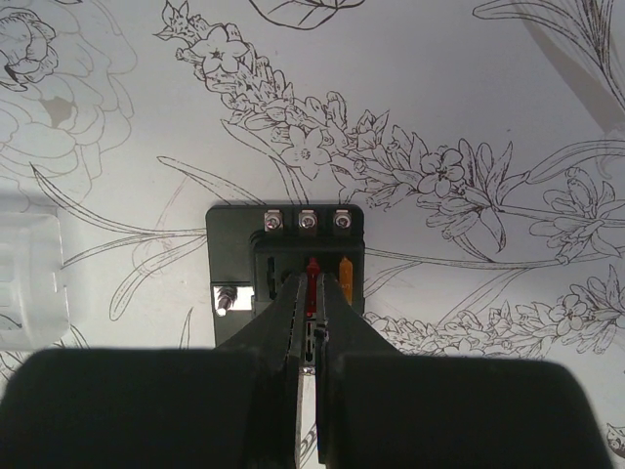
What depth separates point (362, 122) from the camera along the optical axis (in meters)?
0.17

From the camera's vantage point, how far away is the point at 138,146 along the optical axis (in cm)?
16.5

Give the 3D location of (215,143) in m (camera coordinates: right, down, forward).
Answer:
(-0.044, -0.041, 0.166)

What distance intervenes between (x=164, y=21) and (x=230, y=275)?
4.31 inches

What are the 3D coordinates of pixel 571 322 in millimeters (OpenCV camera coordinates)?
(131, 44, 194)

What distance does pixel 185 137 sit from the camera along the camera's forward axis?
165 mm

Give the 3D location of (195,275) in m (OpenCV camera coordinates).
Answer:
(-0.057, 0.018, 0.181)

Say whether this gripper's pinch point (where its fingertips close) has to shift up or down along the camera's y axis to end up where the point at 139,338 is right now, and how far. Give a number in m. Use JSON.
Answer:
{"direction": "down", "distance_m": 0.032}

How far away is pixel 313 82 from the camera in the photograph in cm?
16.1

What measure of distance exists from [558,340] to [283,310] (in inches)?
6.56

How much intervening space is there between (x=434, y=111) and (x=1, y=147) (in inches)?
7.39

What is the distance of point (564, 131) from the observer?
0.17 m

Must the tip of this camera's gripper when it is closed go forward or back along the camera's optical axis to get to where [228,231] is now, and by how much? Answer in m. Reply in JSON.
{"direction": "forward", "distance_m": 0.024}

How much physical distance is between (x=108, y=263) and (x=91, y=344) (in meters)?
0.04

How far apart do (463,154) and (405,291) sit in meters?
0.07

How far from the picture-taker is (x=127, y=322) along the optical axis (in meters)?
0.19

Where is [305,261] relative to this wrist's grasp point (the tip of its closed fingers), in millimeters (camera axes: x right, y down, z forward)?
(1, -7, 16)

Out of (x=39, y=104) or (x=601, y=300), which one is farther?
(x=601, y=300)

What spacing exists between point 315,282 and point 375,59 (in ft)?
0.32

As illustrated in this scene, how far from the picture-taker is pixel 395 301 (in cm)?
18.8

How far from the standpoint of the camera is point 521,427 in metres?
0.03

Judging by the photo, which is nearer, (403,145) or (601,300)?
(403,145)

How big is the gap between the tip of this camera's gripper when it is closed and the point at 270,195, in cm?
4.6

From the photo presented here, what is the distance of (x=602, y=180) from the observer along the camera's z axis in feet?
0.58
